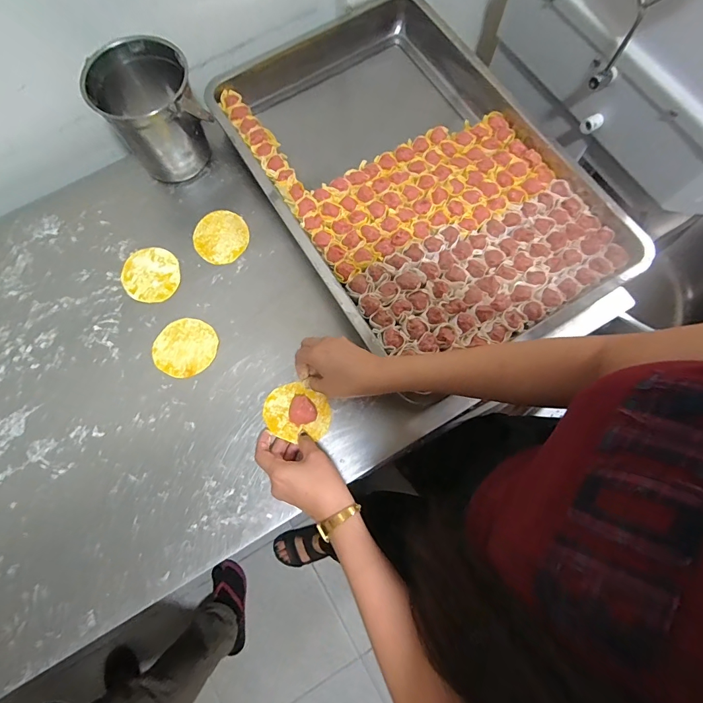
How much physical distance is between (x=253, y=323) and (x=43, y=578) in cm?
39.7

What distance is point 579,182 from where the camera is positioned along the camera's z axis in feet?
1.858

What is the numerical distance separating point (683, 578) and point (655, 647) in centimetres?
2.9

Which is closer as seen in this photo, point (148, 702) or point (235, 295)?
point (235, 295)

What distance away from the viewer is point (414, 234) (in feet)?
1.810

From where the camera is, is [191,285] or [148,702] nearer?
[191,285]

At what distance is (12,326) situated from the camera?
541 mm

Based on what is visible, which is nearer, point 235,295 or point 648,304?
point 235,295

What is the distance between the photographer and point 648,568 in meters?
0.168

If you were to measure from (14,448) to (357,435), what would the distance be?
1.461 ft

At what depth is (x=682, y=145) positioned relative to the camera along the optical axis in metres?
0.572

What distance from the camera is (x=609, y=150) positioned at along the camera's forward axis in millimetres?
672

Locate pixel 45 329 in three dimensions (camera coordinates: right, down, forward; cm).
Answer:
(-43.1, -3.1, 53.8)

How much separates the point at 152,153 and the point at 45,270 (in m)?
0.231

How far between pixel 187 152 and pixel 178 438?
0.411 m

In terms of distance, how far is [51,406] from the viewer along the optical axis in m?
0.507

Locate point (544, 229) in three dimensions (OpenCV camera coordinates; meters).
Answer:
(0.264, -0.167, 0.550)

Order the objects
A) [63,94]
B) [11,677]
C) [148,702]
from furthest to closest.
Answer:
[148,702] → [63,94] → [11,677]

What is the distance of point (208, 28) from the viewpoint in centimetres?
57.7

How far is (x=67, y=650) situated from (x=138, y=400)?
287 millimetres

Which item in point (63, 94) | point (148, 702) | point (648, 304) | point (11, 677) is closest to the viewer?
point (11, 677)

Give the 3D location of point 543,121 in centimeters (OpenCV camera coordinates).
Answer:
(35.9, -43.2, 75.4)

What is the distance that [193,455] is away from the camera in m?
0.495
